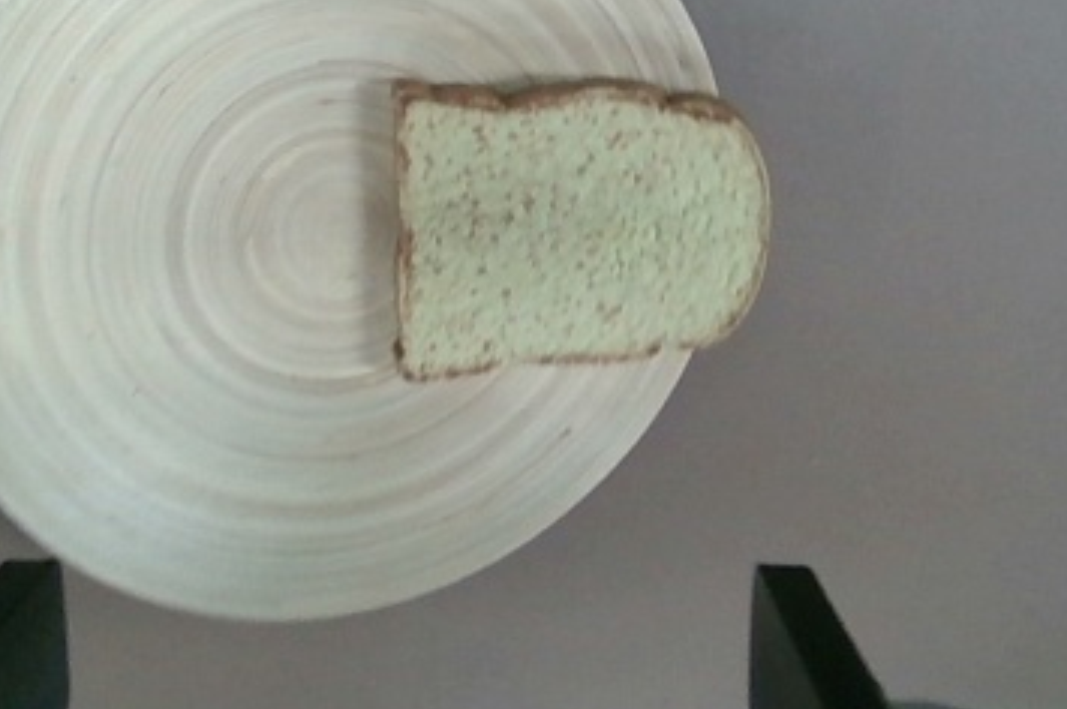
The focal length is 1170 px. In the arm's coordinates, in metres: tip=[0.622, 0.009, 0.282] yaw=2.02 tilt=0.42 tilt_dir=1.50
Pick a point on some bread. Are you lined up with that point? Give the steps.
Bread: pixel (587, 217)
Spot straight below the gripper: (170, 165)
Offset right in the image ~ 0.149 m
Offset up in the image ~ -0.030 m
Image right, in the arm's axes = (cos(yaw), sin(yaw)) = (cos(2.02), sin(2.02)) = (-0.434, 0.901)
Image up, in the arm's axes = (-sin(yaw), cos(yaw)) = (-0.901, -0.434)
Move = offset right * image right + offset up * image up = 0.149 * (-0.434, 0.901) + (-0.030) * (-0.901, -0.434) = (-0.038, 0.147) m
Target = tip + move = (0.622, 0.009) + (-0.038, 0.147) = (0.584, 0.156) m
Distance to move = sqrt((-0.038)**2 + 0.147**2) = 0.152 m
Lined up (within 0.02 m)? 0.152 >= 0.02, so no
